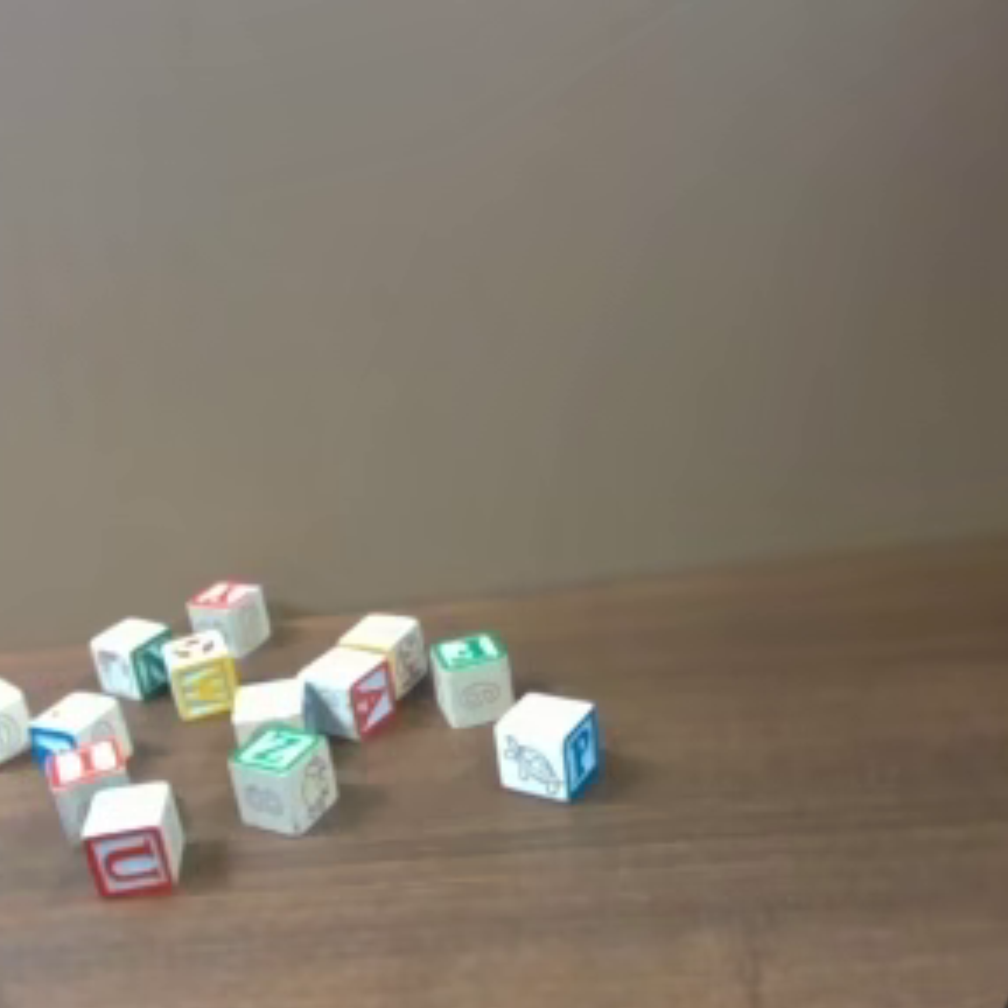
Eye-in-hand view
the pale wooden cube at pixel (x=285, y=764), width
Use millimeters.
40 millimeters
